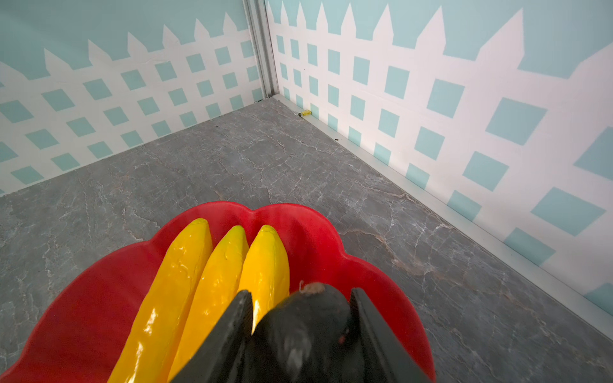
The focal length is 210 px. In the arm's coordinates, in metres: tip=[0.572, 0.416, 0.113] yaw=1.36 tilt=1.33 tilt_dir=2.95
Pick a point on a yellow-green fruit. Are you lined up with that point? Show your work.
Yellow-green fruit: pixel (143, 364)
Where the gripper would land if lowered vertically: (298, 305)
Offset right in the picture ≈ -0.096 m
Offset up in the picture ≈ -0.007 m
Picture right, in the arm's axes = (cos(yaw), sin(yaw)) = (cos(1.36), sin(1.36)) = (0.209, 0.978)
Picture up, in the arm's axes = (-sin(yaw), cos(yaw)) = (-0.978, 0.209)
Move = offset right × picture right + offset up × picture up = -0.096 × (0.209, 0.978) + (-0.007) × (-0.978, 0.209) = (-0.013, -0.095) m
Target = tip + move = (0.572, 0.416) + (-0.013, -0.095) = (0.559, 0.321) m
Length of the move = √((-0.013)² + (-0.095)²) = 0.096 m
Lined up (within 0.02 m)? 0.096 ≥ 0.02, so no
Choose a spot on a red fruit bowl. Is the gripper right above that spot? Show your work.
Red fruit bowl: pixel (73, 347)
Where the gripper would land if lowered vertically: (298, 305)
Offset right in the picture ≈ -0.160 m
Offset up in the picture ≈ 0.005 m (measured parallel to the ground, though from here the point appears below the landing spot)
Picture right, in the arm's axes = (cos(yaw), sin(yaw)) = (cos(1.36), sin(1.36)) = (0.209, 0.978)
Picture up, in the arm's axes = (-sin(yaw), cos(yaw)) = (-0.978, 0.209)
Move = offset right × picture right + offset up × picture up = -0.160 × (0.209, 0.978) + 0.005 × (-0.978, 0.209) = (-0.038, -0.155) m
Target = tip + move = (0.572, 0.416) + (-0.038, -0.155) = (0.534, 0.261) m
Length of the move = √((-0.038)² + (-0.155)²) = 0.160 m
Lined up (within 0.02 m)? 0.160 ≥ 0.02, so no
